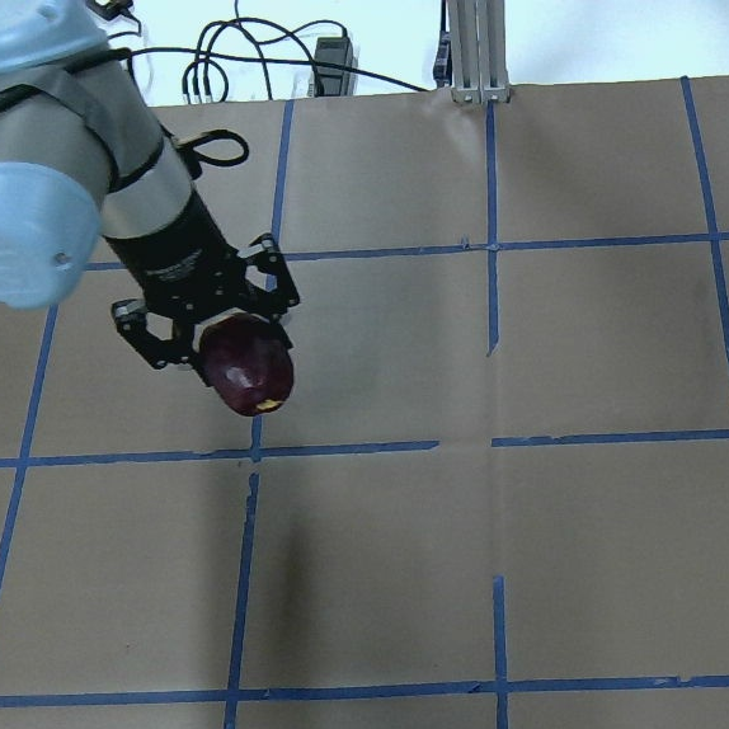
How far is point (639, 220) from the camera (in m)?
0.984
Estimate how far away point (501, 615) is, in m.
0.807
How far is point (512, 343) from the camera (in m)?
0.930
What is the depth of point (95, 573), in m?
0.853
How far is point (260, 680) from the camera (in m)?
0.800
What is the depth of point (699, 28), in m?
1.208
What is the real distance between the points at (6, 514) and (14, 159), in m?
0.520
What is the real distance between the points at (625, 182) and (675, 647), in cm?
52.6
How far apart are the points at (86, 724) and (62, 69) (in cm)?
55.7
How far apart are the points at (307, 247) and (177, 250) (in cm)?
38.0
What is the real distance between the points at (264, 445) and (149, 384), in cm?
15.1
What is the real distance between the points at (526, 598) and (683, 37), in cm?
83.7
